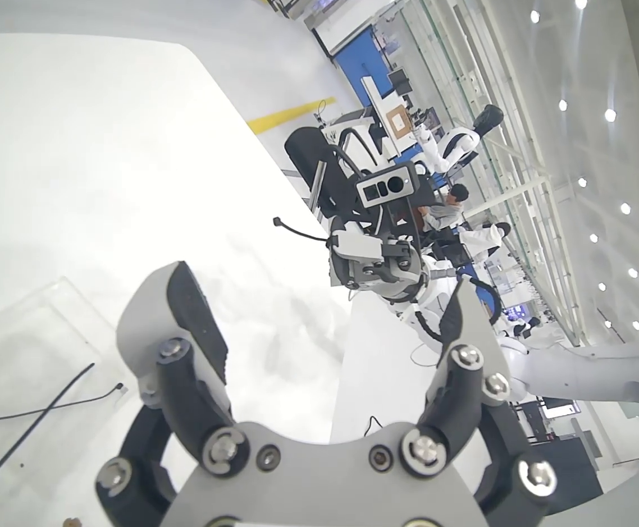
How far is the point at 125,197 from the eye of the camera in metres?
0.277

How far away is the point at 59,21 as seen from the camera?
1.036 meters

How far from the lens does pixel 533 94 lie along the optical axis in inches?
158.27

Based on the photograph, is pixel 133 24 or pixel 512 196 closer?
pixel 133 24

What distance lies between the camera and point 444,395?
0.224 ft

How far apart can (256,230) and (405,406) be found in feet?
8.053

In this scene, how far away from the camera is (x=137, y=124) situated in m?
0.325

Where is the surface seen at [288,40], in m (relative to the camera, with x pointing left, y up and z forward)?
(0.415, 2.913, 3.443)

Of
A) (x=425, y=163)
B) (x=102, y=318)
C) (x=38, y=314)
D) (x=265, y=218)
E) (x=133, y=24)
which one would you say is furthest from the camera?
(x=425, y=163)

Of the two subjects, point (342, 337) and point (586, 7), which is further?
point (586, 7)

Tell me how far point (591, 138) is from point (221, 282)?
222.55 inches

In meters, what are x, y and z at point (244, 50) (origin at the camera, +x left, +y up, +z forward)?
(0.676, 1.909, 2.368)

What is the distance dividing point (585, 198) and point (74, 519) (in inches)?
248.69

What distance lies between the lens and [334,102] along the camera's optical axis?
13.237 ft

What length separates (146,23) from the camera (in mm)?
1483

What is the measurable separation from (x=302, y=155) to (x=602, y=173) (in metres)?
5.182

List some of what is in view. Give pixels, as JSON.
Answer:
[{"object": "clear flat tray", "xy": [62, 310]}]

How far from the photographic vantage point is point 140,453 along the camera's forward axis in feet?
0.229
